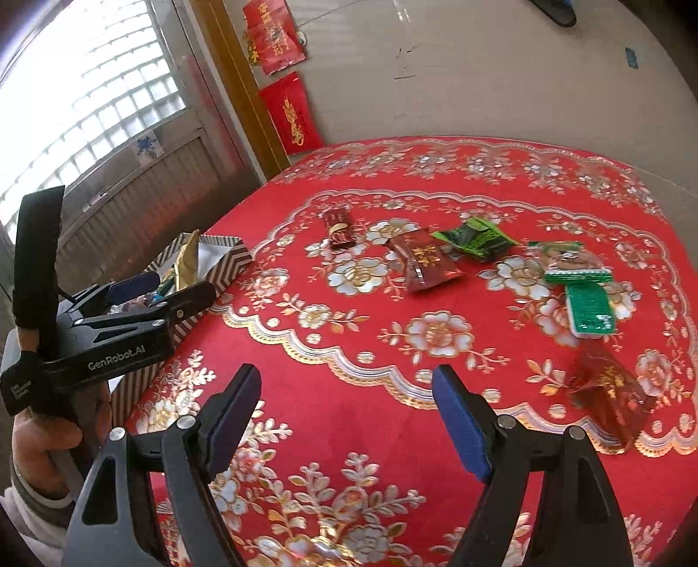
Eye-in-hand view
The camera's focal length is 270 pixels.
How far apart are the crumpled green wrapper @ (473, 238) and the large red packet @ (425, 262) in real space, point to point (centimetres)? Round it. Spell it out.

five centimetres

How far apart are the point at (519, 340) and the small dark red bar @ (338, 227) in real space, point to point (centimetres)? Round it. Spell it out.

twenty-three centimetres

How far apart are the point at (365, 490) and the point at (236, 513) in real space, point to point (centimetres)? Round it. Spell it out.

ten centimetres

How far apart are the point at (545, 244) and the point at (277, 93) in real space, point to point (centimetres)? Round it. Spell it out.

eighty-one centimetres

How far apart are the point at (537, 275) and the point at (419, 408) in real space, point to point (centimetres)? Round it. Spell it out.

sixteen centimetres

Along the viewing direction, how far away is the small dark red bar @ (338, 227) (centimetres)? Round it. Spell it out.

thirty-two centimetres

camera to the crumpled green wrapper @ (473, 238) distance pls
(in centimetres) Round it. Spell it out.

twenty-two centimetres

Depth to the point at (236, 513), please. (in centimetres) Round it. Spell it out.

thirteen centimetres

